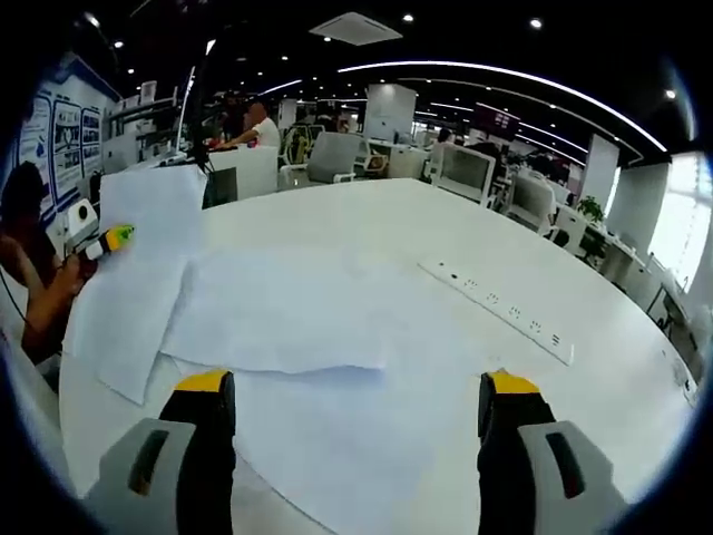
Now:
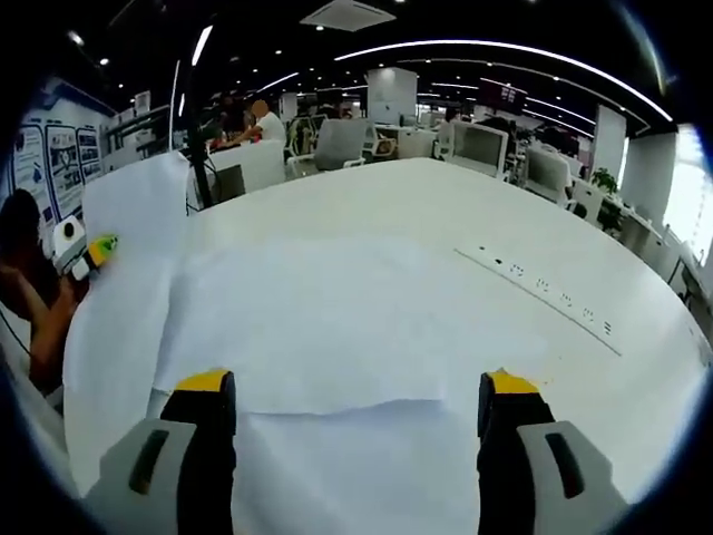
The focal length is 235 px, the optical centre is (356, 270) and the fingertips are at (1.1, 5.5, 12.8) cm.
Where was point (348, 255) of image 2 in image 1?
[327, 262]
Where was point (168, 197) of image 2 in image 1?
[187, 200]
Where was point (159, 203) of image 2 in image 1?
[180, 204]
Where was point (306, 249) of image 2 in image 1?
[293, 253]
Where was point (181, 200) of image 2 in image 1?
[197, 203]
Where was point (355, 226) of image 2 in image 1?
[336, 238]
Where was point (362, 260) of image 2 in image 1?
[339, 267]
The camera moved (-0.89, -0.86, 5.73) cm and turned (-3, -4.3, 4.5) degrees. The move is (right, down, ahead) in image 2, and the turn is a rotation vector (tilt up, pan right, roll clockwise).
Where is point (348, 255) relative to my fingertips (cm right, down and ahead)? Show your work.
In image 1: (327, 262)
Lens distortion: small
With the camera's turn undone = (327, 262) rotated by (3, 4.3, -4.5) degrees = (344, 251)
Parallax in x = 344 - 348 = -4 px, too small to triangulate
Estimated depth ≈ 28.4 cm
Right of the camera = (x - centre x) * depth / focal length = (348 - 356) * 28.4 / 235 = -1.0 cm
Down from the camera = (y - centre y) * depth / focal length = (255 - 270) * 28.4 / 235 = -1.8 cm
Offset = (right, down, depth) - fingertips = (-1.0, -1.8, 28.4) - (1.1, 5.5, 12.8) = (-2.1, -7.3, 15.6) cm
Between the fingers? no
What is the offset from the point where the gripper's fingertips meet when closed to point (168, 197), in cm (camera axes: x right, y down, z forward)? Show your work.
In image 1: (187, 200)
Lens distortion: too large to triangulate
Estimated depth ≈ 14.8 cm
Right of the camera ≈ -16.4 cm
Down from the camera ≈ -6.3 cm
Offset = (right, down, depth) - fingertips = (-16.4, -6.3, 14.8) - (1.1, 5.5, 12.8) = (-17.5, -11.8, 2.0) cm
Between the fingers? no
